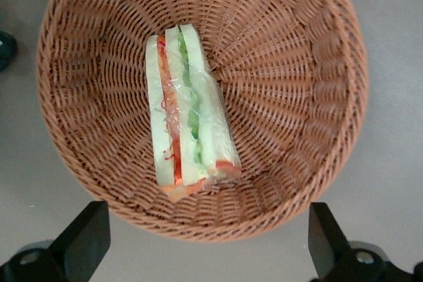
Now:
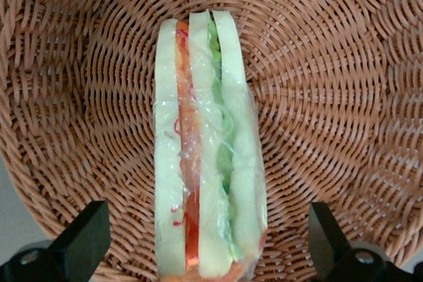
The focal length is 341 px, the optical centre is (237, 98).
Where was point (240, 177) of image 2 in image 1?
[203, 128]
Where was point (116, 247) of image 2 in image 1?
[141, 199]
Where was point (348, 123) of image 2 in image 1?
[289, 89]
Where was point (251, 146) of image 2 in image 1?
[210, 109]
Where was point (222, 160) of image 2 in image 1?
[191, 119]
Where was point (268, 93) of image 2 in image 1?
[228, 76]
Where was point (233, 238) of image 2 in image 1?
[201, 162]
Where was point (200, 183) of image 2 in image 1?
[180, 134]
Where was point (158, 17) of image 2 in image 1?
[146, 35]
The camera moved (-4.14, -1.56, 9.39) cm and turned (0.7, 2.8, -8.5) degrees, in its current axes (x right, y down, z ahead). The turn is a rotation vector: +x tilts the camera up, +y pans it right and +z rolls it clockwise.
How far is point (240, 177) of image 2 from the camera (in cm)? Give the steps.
Same point in image 1: (203, 128)
Lens distortion: small
Without the rotation = (203, 128) rotated by (-0.7, -2.8, 8.5) degrees = (182, 126)
Shift in x = 182 - 240 = -58 px
Pixels from centre = 182 - 237 = -55 px
Depth = (focal length * move right - pixels from centre * move ahead) / shift = (341 * (-4.14) - (-55) * 9.39) / (-58) = (-1411.74 - (-516.45)) / (-58) = -895.29 / (-58) = 15.4 cm
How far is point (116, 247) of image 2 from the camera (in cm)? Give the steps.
Same point in image 1: (141, 199)
Lens distortion: small
Without the rotation = (141, 199) rotated by (-0.7, -2.8, 8.5) degrees = (108, 188)
Shift in y = 188 - 247 = -59 px
Pixels from centre = 188 - 98 = 90 px
Depth = (focal length * move down - pixels from centre * move ahead) / shift = (341 * (-1.56) - 90 * 9.39) / (-59) = (-531.96 - 845.1) / (-59) = -1377.06 / (-59) = 23.3 cm
